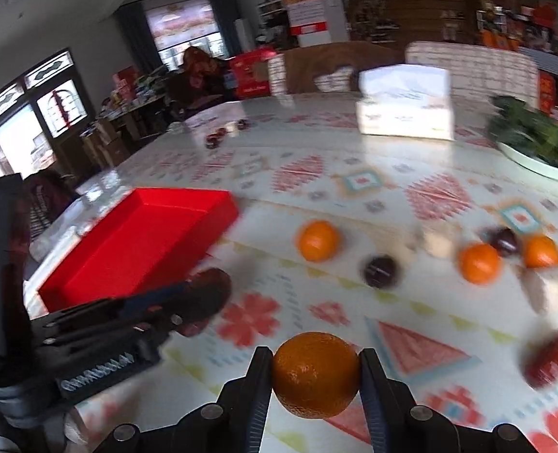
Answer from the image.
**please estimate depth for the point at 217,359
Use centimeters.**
20.3

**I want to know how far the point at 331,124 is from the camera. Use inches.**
20.6

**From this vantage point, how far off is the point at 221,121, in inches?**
30.6

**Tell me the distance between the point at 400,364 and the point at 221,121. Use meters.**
0.761

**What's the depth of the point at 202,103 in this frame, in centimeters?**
334.4

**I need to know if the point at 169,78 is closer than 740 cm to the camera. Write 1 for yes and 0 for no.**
1

